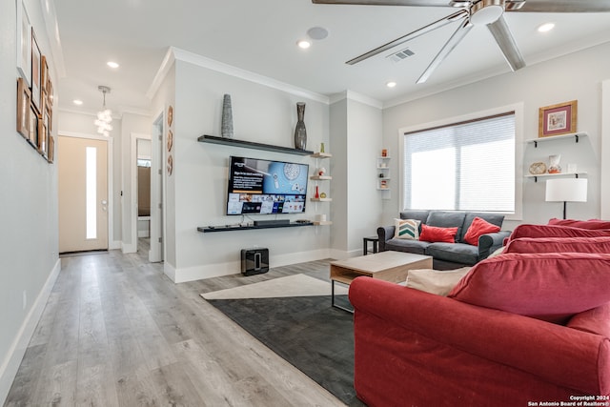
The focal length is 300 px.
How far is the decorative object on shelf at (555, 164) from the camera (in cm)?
372.3
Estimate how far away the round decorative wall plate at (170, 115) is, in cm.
406.2
